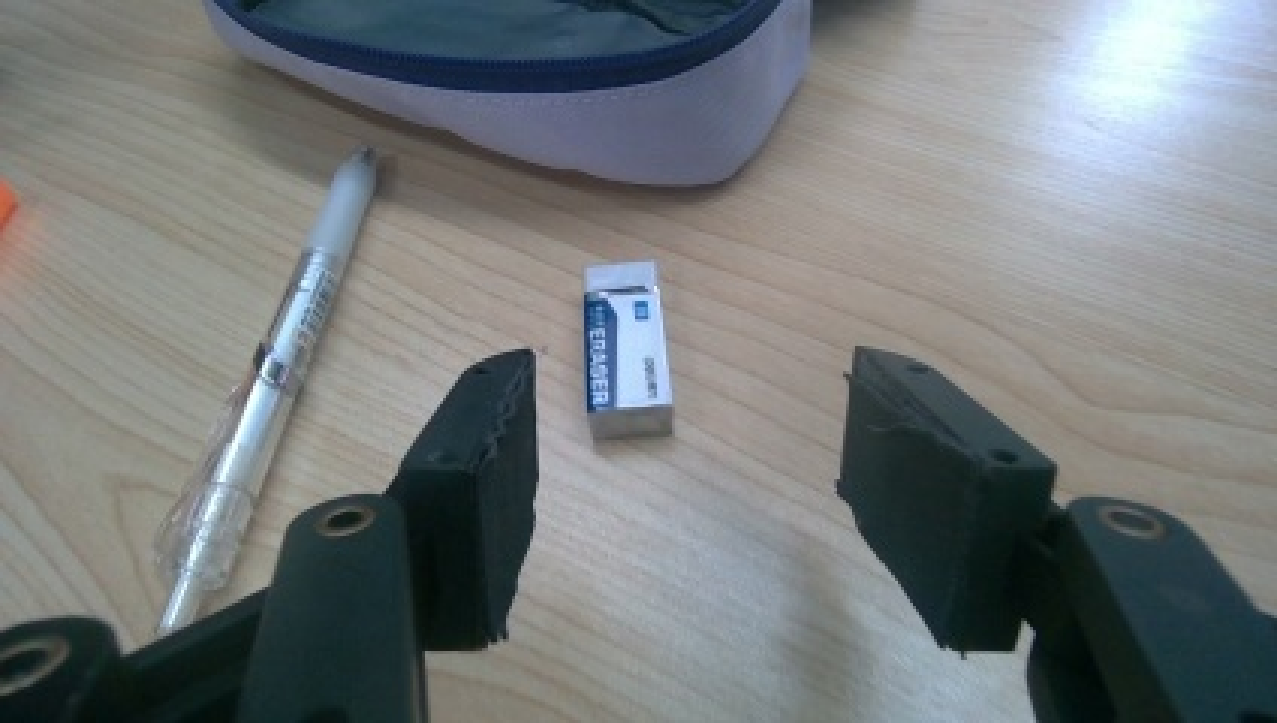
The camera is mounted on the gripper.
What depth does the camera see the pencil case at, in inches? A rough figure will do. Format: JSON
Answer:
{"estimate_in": 6}
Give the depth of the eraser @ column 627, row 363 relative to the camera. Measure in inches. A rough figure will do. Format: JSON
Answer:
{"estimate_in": 6}
